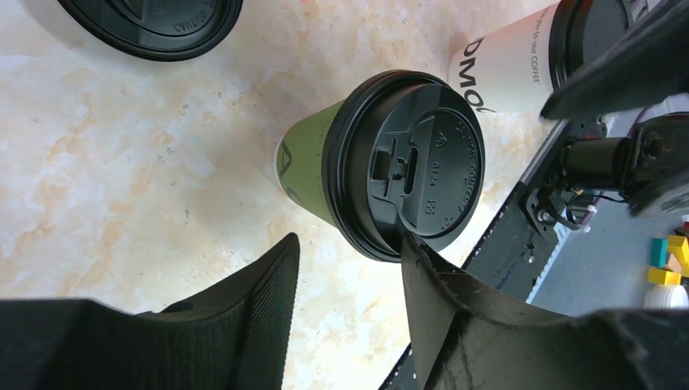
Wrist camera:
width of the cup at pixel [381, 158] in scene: 9.1 centimeters
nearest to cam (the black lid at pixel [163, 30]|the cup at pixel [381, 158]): The cup
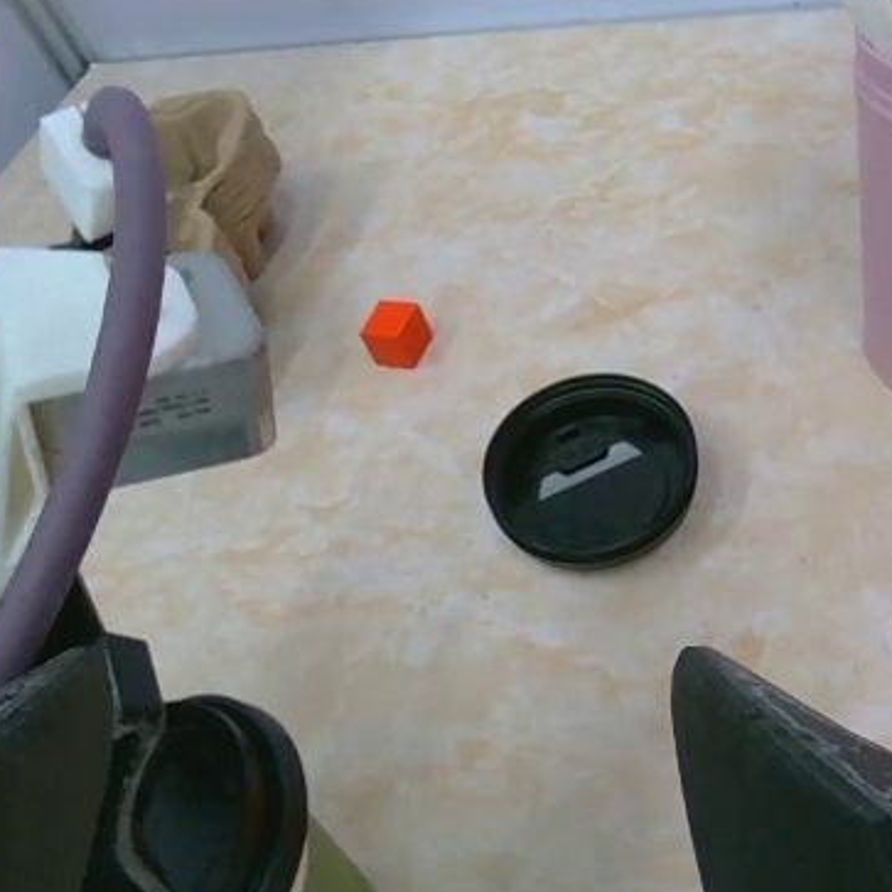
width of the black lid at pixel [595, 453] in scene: 9.1 centimeters
